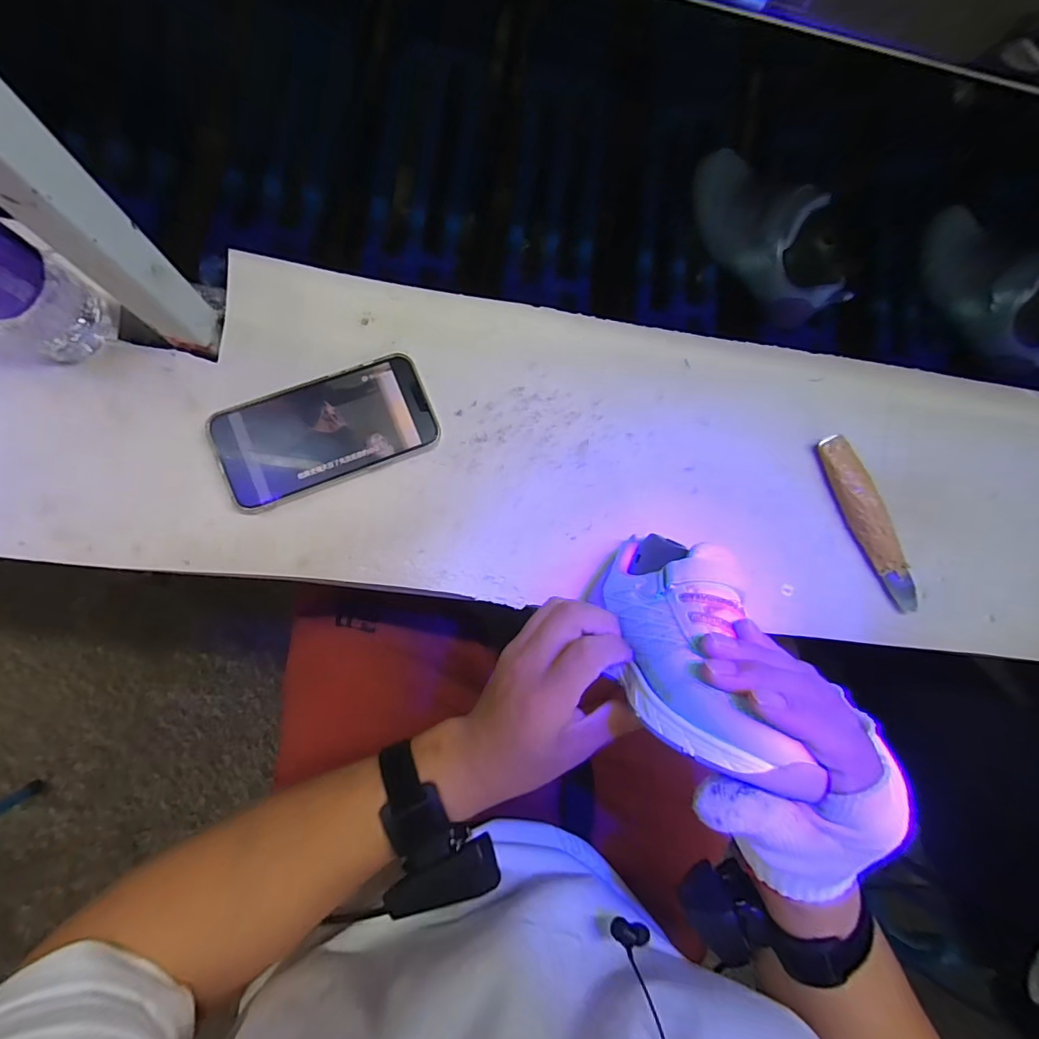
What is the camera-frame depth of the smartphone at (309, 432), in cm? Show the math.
Opposite edges: (221, 468), (424, 391)
True span across the line of sight ≈ 17.0 cm
Span in the image = √((424 − 221)² + (468 − 391)²) = 217 px
Focal length ≈ 480 px
Depth = focal length × true span / span in the image = 480 × 17.0 / 217 = 37.6 cm
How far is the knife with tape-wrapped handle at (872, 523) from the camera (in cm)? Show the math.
Opposite edges: (829, 436), (908, 613)
True span across the line of sight ≈ 17.3 cm
Span in the image = √((908 − 829)² + (613 − 436)²) = 194 px
Depth = focal length × true span / span in the image = 480 × 17.3 / 194 = 42.8 cm
